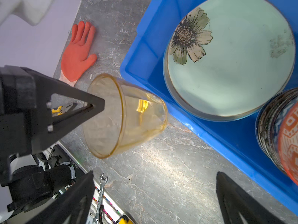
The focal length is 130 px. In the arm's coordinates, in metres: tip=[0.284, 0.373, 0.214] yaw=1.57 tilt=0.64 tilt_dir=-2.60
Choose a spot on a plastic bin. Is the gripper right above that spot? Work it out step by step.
Plastic bin: pixel (212, 136)
Going straight down, the gripper lands at: (185, 138)
Offset right in the image ≈ 0.048 m
Offset up in the image ≈ 0.019 m
Image right, in the arm's axes = (cos(yaw), sin(yaw)) = (cos(1.57), sin(1.57)) = (0.001, 1.000)
Image up, in the arm's axes = (-sin(yaw), cos(yaw)) = (-1.000, 0.001)
Move = offset right * image right + offset up * image up = 0.048 * (0.001, 1.000) + 0.019 * (-1.000, 0.001) = (-0.019, 0.048) m
New position = tip + move = (0.284, 0.373) + (-0.019, 0.048) = (0.265, 0.421) m
Distance to move = sqrt((-0.019)^2 + 0.048^2) = 0.052 m
Lined up (within 0.02 m)? 0.052 >= 0.02, so no
